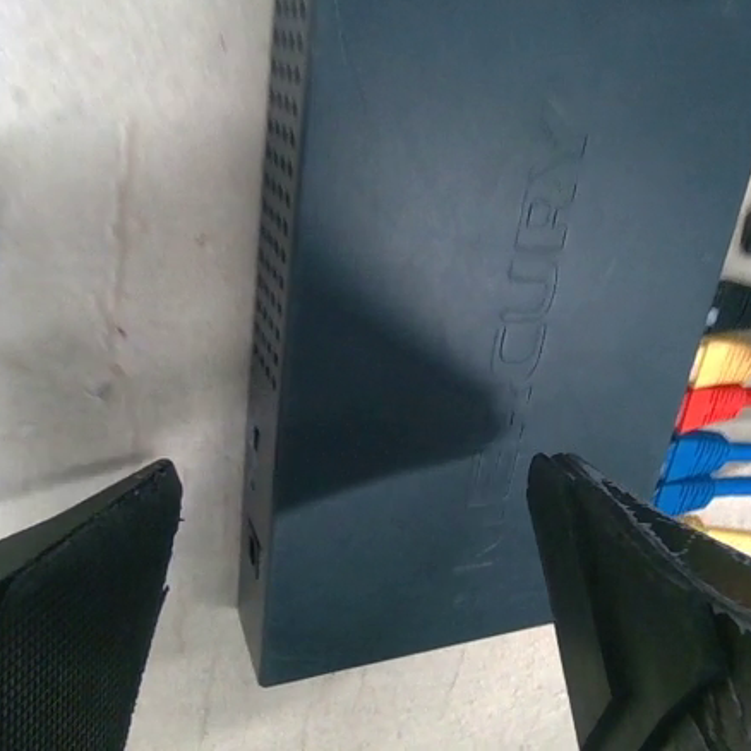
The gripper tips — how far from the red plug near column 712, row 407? 4.0 in
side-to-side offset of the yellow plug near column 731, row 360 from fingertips 3.6 in right
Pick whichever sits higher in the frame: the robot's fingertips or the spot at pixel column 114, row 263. the spot at pixel column 114, row 263
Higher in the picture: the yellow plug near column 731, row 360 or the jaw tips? the yellow plug near column 731, row 360
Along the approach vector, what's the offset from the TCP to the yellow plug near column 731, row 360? 1.7 in
